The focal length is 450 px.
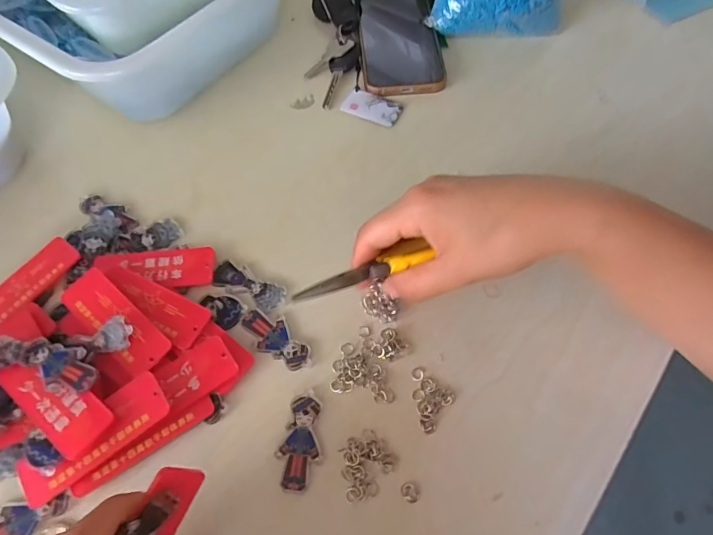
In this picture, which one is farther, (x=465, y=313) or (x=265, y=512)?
(x=465, y=313)

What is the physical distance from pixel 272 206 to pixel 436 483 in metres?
0.22

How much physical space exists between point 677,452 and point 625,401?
0.84 m

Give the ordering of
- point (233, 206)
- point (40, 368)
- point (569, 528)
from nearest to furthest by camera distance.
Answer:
point (569, 528), point (40, 368), point (233, 206)

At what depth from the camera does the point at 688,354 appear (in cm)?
26.3

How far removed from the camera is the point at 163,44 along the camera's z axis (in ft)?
1.08

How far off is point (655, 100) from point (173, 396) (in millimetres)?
438

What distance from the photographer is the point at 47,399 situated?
0.25 metres

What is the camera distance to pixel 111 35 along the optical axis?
0.34 meters

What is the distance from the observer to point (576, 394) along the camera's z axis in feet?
0.88

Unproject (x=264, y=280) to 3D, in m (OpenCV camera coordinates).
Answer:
(-0.063, 0.009, 0.307)

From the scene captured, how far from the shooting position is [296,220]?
0.34 metres

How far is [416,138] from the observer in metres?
0.37

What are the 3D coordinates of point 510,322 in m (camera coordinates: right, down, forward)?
(0.099, 0.035, 0.292)

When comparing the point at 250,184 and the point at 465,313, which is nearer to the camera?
the point at 465,313

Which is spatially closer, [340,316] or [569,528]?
[569,528]

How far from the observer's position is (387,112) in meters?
0.39

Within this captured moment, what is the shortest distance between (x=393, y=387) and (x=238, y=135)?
0.807 ft

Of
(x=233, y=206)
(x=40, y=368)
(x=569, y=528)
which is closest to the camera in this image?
(x=569, y=528)

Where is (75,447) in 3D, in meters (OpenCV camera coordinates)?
(-0.151, 0.097, 0.236)

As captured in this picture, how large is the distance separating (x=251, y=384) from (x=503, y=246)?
166mm

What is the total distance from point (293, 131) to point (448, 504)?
11.75 inches

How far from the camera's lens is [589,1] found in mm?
435
